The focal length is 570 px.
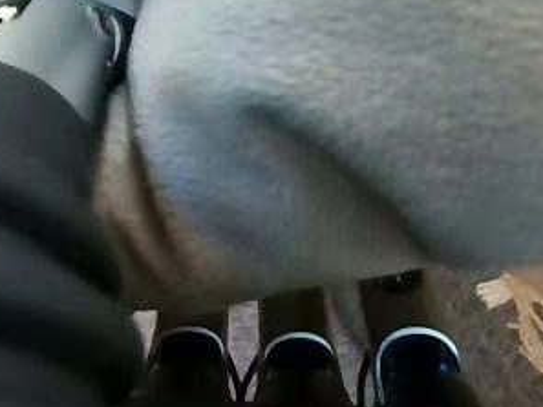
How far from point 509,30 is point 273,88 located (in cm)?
2.7

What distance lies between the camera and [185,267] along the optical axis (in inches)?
3.52

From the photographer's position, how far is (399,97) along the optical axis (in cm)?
6.8

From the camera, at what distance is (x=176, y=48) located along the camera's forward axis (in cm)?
7.4

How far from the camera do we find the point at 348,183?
7.6 cm

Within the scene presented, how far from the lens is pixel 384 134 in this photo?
0.070m

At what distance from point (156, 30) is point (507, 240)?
0.054m

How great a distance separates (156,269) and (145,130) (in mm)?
23

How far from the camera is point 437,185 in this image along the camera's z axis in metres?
0.073

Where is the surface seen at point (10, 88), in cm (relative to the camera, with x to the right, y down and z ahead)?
(-3.2, -1.4, 6.7)

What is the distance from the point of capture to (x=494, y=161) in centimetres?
7.0

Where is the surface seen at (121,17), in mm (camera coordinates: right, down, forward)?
(-25, -31, 90)

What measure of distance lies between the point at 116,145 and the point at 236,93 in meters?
0.023

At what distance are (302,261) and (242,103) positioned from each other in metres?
0.026

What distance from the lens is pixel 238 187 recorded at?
7.8 centimetres

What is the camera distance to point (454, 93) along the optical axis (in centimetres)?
6.7

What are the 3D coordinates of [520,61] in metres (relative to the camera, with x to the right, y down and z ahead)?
(0.027, -0.016, 0.064)
